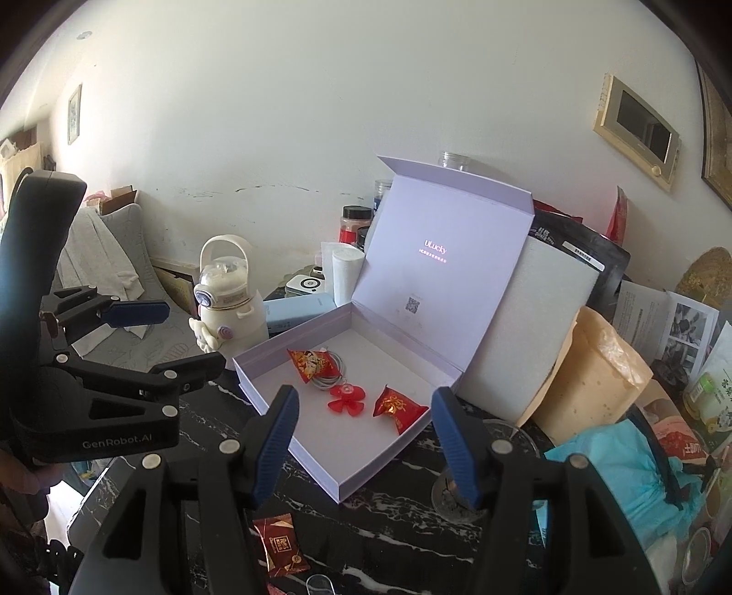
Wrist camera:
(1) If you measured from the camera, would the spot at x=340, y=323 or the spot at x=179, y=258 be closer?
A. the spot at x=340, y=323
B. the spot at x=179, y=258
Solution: A. the spot at x=340, y=323
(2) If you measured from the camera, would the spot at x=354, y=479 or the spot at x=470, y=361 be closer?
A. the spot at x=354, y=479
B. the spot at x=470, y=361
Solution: A. the spot at x=354, y=479
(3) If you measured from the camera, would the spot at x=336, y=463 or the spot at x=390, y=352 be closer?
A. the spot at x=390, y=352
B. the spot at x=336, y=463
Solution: B. the spot at x=336, y=463
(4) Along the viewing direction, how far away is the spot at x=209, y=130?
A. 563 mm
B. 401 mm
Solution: A. 563 mm
